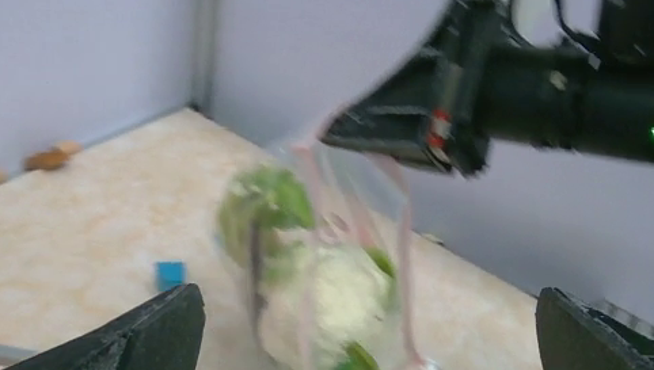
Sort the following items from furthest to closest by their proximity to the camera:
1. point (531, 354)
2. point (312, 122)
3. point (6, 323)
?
point (312, 122) → point (531, 354) → point (6, 323)

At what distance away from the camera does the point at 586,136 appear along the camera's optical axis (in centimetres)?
30.4

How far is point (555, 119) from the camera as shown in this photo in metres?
0.31

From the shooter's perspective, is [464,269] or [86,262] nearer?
[86,262]

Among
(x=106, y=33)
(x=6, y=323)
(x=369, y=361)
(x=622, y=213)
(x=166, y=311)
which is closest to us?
(x=166, y=311)

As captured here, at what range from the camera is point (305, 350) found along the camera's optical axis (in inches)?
15.02

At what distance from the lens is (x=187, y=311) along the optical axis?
13.7 centimetres

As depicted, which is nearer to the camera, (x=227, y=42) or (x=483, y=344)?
(x=483, y=344)

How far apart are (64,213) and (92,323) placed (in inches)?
7.30

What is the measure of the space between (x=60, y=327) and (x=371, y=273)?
348 millimetres

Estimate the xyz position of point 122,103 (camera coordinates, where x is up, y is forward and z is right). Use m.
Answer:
(0.123, 0.925, -0.310)

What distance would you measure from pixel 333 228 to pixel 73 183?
486 millimetres

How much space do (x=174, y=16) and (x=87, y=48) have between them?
0.524 feet

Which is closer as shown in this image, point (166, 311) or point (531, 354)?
point (166, 311)

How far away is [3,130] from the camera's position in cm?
77.8

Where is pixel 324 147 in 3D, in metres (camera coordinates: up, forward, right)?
(0.026, 0.413, -0.001)

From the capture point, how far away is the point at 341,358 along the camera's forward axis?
392mm

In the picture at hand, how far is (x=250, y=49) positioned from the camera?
3.145 feet

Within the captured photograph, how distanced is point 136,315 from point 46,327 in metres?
0.55

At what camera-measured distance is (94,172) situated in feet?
2.66

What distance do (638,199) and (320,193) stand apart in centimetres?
48.1

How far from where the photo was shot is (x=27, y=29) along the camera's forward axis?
744 mm

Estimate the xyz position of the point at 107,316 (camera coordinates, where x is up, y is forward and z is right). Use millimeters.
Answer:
(-138, 620, -229)
